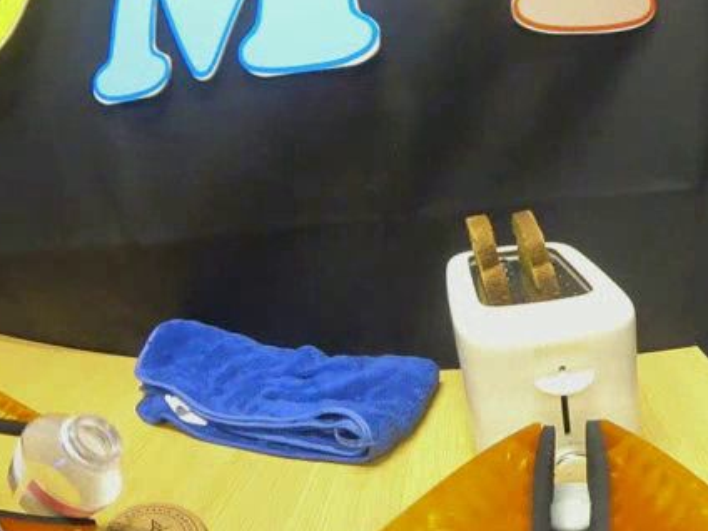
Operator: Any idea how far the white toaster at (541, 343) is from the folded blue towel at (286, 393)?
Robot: 312 mm
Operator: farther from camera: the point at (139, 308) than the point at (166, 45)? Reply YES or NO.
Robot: YES
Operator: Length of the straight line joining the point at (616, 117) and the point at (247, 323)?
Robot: 505 mm
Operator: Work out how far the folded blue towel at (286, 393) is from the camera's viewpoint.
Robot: 549 mm
